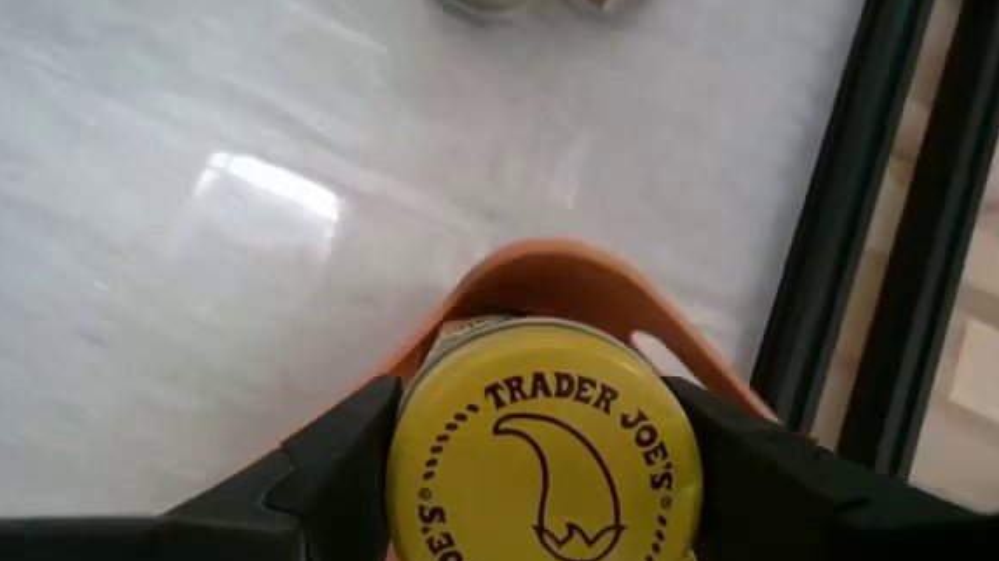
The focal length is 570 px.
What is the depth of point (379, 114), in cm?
20.7
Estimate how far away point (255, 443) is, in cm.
19.2
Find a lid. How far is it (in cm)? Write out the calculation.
Pixel: (546, 483)
Endpoints: (389, 467), (699, 467)
Size in pixels = 699 - 389 = 310 px
Physical size ≈ 4.4 cm
Distance from the camera = focal length × physical size / size in pixels = 570 × 4.4 / 310 = 8.1 cm
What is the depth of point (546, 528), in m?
0.079
